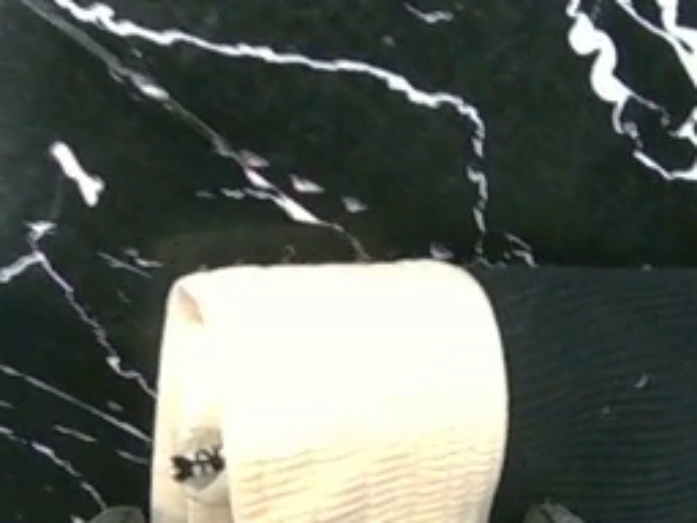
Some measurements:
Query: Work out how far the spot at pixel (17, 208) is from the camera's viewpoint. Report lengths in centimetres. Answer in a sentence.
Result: Looking through the camera, the spot at pixel (17, 208) is about 13.7 centimetres away.
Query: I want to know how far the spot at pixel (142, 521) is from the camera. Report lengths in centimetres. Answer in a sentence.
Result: Along the camera's viewing axis, the spot at pixel (142, 521) is 14.2 centimetres out.
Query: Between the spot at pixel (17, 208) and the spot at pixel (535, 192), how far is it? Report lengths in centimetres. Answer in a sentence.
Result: The spot at pixel (17, 208) lies at a distance from the spot at pixel (535, 192) of about 7.2 centimetres.
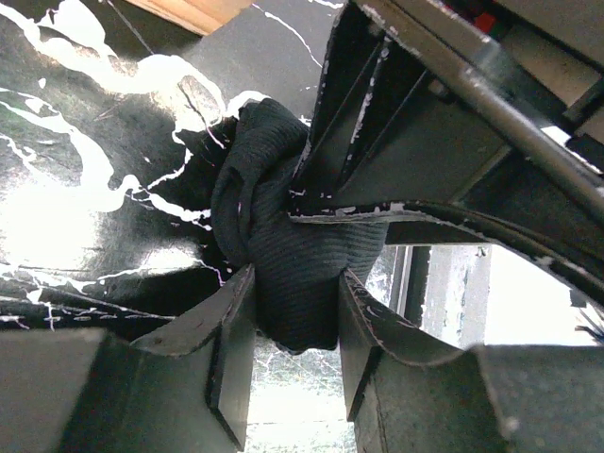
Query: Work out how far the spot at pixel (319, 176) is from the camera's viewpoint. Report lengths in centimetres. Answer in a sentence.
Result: Looking through the camera, the spot at pixel (319, 176) is about 12.6 centimetres away.
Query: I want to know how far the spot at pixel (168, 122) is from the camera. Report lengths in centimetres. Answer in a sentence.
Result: Along the camera's viewing axis, the spot at pixel (168, 122) is 13.4 centimetres out.
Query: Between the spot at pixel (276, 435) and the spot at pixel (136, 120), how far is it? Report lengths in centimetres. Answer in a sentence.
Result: The spot at pixel (276, 435) lies at a distance from the spot at pixel (136, 120) of about 14.5 centimetres.
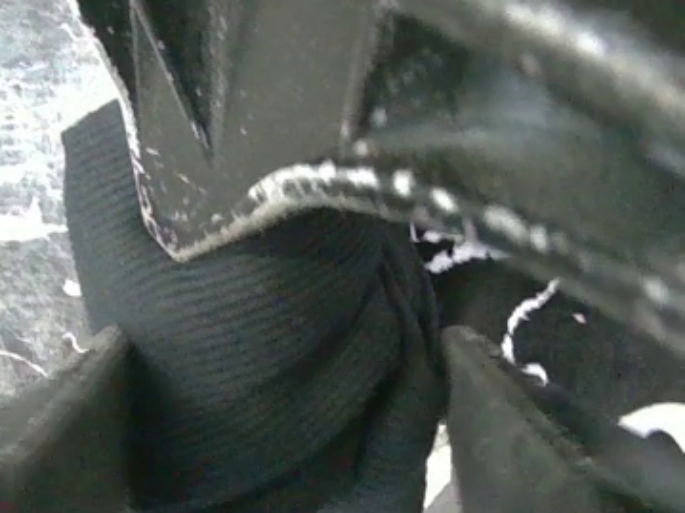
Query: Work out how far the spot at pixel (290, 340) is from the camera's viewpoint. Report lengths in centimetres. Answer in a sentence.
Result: Looking through the camera, the spot at pixel (290, 340) is about 12.5 centimetres away.
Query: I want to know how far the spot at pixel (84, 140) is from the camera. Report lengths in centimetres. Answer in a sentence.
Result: Along the camera's viewing axis, the spot at pixel (84, 140) is 14.9 centimetres out.
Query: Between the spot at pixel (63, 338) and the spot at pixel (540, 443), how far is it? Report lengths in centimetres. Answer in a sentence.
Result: The spot at pixel (63, 338) lies at a distance from the spot at pixel (540, 443) of about 13.2 centimetres.
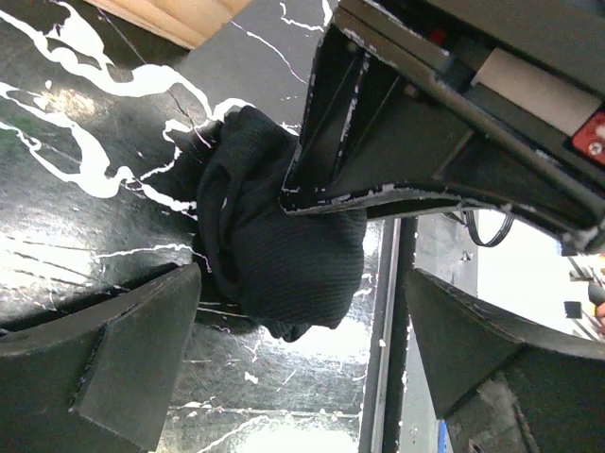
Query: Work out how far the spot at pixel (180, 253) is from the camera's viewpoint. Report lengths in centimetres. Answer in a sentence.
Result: Looking through the camera, the spot at pixel (180, 253) is about 15.1 centimetres away.
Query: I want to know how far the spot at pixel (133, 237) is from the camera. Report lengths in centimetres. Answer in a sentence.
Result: Along the camera's viewing axis, the spot at pixel (133, 237) is 13.8 centimetres out.
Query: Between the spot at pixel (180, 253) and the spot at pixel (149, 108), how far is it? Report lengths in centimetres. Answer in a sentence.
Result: The spot at pixel (180, 253) lies at a distance from the spot at pixel (149, 108) of about 6.0 centimetres.
